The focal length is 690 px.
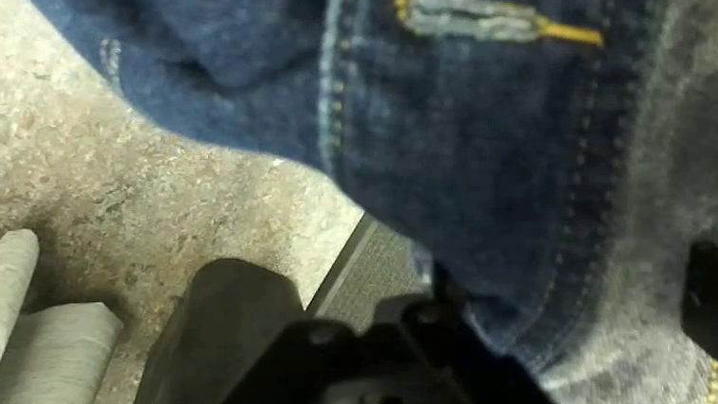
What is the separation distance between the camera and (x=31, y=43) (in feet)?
3.453

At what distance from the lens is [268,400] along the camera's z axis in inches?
4.08

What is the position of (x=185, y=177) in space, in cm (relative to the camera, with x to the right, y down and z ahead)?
(-27.9, -4.1, 117.9)

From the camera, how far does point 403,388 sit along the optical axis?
118 mm

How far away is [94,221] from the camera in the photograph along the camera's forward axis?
1198 mm

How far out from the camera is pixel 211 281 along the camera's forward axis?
47.98 inches

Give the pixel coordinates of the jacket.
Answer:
(477,97)

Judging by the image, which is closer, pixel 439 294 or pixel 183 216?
pixel 439 294

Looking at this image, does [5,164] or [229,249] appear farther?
[229,249]

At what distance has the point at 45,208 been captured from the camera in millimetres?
1177

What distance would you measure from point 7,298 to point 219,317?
285 mm

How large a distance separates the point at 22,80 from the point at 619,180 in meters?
1.108

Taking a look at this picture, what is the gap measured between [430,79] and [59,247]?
1203 millimetres

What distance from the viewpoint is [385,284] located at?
4.319ft

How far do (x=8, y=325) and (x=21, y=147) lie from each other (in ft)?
1.005

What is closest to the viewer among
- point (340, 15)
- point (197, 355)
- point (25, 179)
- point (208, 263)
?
point (340, 15)

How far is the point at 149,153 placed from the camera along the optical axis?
45.37 inches

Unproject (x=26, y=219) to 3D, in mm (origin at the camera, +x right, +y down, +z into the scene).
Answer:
(-523, 26, 1180)
